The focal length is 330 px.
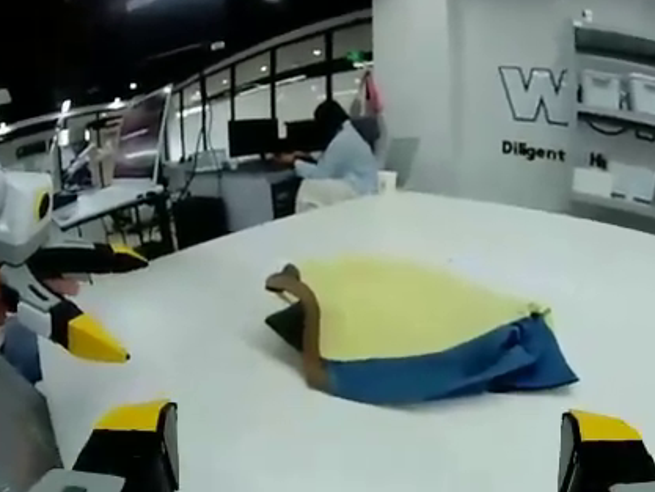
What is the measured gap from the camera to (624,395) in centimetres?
19.1

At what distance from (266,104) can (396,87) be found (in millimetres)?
2629

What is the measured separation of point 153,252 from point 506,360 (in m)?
3.167

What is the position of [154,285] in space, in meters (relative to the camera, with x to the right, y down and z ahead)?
(-0.288, 0.062, 0.497)

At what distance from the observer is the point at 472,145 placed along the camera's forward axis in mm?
2465

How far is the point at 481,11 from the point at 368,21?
57.77 inches

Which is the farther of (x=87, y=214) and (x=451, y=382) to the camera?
(x=87, y=214)

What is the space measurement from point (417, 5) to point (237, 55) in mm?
3284

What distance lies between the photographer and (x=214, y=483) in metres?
0.175

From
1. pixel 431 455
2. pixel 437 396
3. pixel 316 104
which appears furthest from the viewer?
pixel 316 104

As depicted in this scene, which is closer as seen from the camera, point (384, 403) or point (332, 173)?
point (384, 403)

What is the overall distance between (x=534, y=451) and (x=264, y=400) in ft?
0.725

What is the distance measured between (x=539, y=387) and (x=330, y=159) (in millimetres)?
2066

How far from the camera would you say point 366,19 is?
10.145 ft

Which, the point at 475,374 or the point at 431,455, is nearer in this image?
the point at 431,455

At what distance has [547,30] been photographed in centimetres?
176.6

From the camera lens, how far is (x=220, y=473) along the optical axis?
0.183 meters

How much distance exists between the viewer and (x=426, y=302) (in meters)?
0.394

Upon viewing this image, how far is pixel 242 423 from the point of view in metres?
0.230

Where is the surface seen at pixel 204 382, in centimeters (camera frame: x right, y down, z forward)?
(-11.7, 12.6, 27.8)

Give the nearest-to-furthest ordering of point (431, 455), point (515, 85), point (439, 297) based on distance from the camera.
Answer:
1. point (431, 455)
2. point (439, 297)
3. point (515, 85)

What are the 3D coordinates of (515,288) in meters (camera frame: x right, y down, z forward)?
(0.271, 0.060, 0.423)

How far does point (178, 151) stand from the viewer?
6098 millimetres
